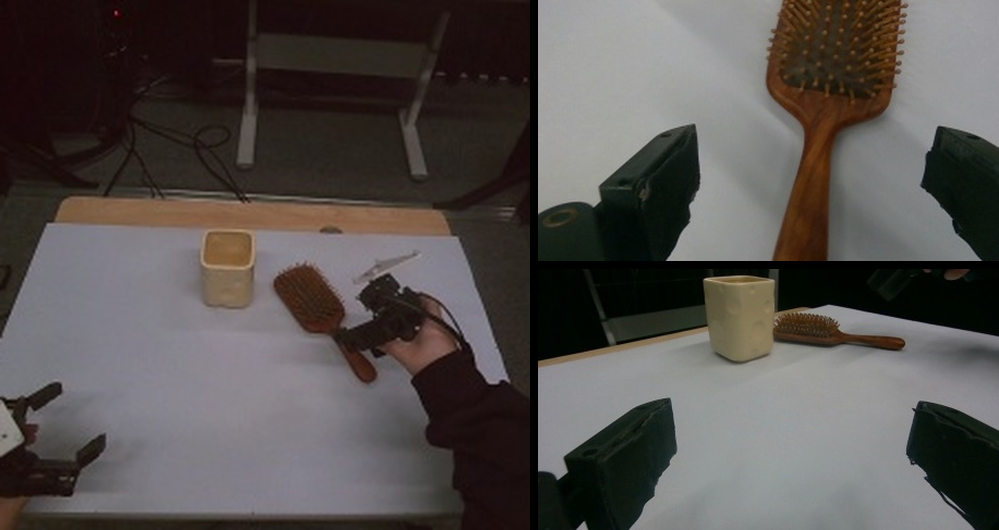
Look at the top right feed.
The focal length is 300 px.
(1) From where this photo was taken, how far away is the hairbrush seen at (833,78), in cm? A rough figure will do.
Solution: Roughly 18 centimetres from the viewpoint.
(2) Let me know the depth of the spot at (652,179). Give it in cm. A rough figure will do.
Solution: About 7 centimetres.
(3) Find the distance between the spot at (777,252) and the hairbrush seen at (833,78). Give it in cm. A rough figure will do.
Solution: Close to 10 centimetres.
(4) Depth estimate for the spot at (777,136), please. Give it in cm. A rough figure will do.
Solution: About 19 centimetres.
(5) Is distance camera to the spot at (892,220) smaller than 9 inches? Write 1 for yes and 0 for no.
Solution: 1
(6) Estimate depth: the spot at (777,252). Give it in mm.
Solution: 161 millimetres.
